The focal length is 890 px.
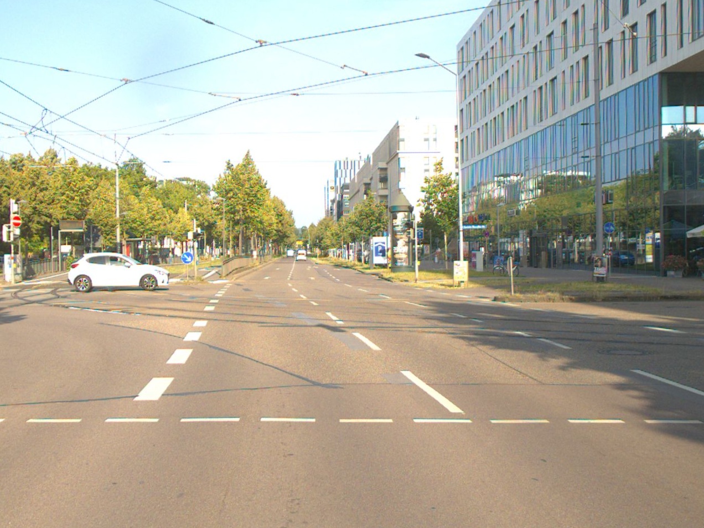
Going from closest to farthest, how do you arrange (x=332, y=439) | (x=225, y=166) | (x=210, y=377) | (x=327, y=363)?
(x=332, y=439), (x=210, y=377), (x=327, y=363), (x=225, y=166)

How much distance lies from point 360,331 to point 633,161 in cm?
4087

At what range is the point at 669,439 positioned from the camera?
24.2ft

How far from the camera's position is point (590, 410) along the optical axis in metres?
8.64

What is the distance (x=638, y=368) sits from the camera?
11.5 meters

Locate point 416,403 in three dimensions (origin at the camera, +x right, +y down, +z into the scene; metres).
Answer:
(0.64, 1.32, 8.96)

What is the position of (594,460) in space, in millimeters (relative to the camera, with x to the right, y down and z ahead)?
(1771, 1367, 6628)

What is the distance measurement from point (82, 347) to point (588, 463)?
9554mm

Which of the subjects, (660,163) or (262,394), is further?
(660,163)

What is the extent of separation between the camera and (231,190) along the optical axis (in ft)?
211

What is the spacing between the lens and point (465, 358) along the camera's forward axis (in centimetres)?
1249

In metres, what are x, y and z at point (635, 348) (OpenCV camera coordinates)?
(4.38, 1.24, 13.99)

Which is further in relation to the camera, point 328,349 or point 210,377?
point 328,349

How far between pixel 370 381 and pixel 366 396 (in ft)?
3.26

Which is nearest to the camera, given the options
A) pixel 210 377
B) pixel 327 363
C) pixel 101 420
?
pixel 101 420

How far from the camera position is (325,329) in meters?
17.0

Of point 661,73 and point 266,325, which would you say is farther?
point 661,73

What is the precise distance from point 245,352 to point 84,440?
5873mm

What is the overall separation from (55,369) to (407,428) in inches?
220

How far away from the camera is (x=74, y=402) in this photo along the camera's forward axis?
8.93 metres

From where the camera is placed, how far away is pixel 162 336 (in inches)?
618

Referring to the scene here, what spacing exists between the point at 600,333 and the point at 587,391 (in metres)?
6.97

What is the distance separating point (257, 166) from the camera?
75594mm
